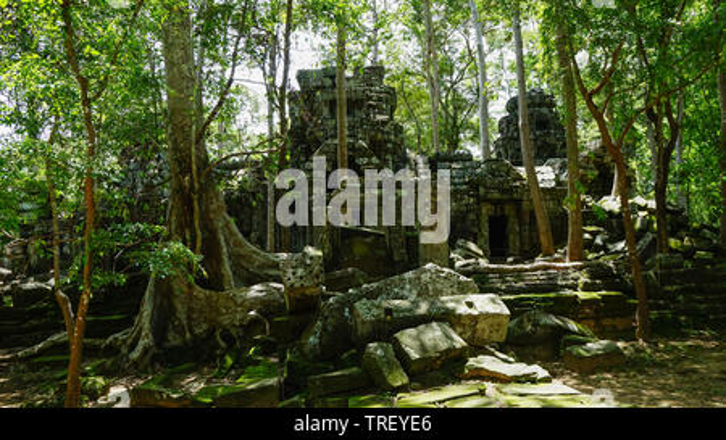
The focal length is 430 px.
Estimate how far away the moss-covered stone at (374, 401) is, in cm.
374.0
